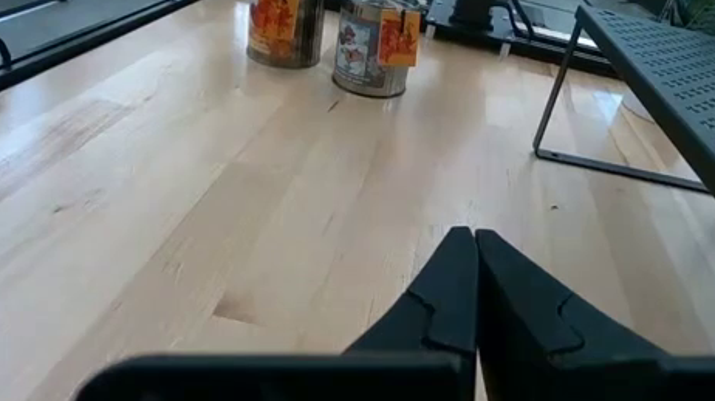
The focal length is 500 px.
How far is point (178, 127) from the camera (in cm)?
37.3
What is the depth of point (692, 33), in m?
0.395
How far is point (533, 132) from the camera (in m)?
0.503
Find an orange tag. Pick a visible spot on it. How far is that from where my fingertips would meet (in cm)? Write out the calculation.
Where the fingertips would meet: at (481, 256), depth ≈ 10.9 cm
Orange tag: at (398, 31), depth ≈ 45.7 cm
Ahead = object depth − fingertip depth = 45.7 − 10.9 = 34.8 cm
Right of the fingertips ≈ -4.2 cm
Down from the fingertips ≈ -14.5 cm
Total distance = √(ahead² + right² + down²) = √(34.8² + (-4.2)² + (-14.5)²) = 37.9 cm
